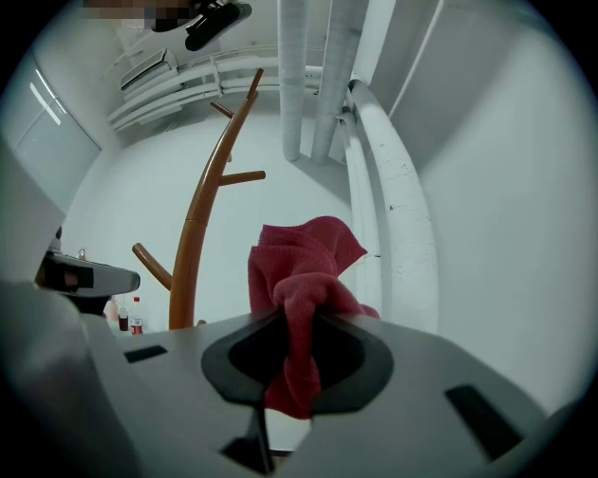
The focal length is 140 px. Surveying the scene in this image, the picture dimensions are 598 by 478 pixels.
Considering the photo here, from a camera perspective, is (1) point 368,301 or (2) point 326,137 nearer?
(1) point 368,301

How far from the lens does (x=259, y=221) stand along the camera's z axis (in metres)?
0.742

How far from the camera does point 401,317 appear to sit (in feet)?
0.621

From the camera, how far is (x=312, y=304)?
93 mm

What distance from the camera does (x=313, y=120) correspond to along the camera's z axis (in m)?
1.127

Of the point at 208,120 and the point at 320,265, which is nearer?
the point at 320,265

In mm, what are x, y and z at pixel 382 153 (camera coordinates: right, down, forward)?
(198, -204, 281)

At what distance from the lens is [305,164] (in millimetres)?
913

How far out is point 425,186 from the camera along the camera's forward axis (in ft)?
1.234

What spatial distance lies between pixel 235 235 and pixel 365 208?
2.015ft

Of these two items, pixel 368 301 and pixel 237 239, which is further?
pixel 237 239

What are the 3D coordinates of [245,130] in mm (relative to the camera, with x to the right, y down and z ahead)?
(-468, -947, 1021)

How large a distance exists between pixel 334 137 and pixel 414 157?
611 millimetres

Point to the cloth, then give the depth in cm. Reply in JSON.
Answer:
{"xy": [299, 281], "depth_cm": 9.8}

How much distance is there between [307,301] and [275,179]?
0.873 metres

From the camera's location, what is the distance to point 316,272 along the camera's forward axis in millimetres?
104

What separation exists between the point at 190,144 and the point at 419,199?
5.280ft

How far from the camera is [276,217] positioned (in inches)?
29.89

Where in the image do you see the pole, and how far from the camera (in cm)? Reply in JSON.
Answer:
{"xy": [190, 252], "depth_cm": 15.4}
